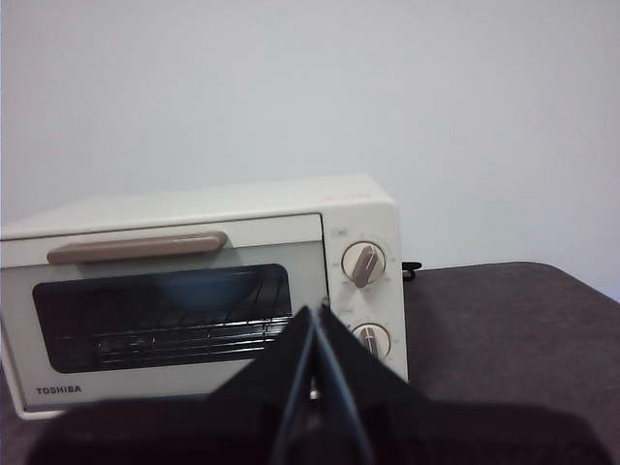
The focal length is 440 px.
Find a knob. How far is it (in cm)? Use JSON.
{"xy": [362, 259], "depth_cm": 35.8}
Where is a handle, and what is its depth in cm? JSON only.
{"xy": [211, 241], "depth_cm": 34.1}
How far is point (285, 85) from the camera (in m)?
0.715
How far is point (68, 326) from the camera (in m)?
0.384
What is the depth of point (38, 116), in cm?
71.1
